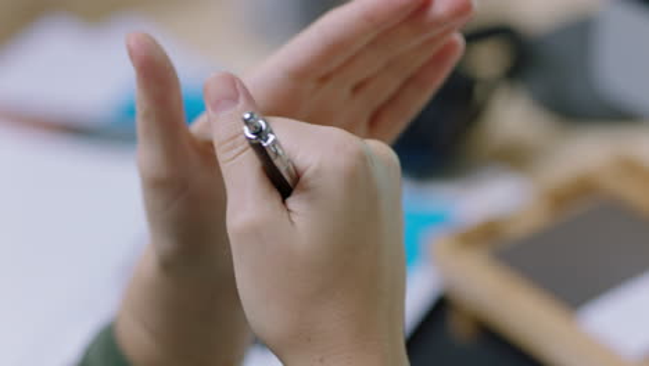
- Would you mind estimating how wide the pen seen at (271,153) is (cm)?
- About 1.0 cm
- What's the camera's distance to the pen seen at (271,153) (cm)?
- About 48.1 cm
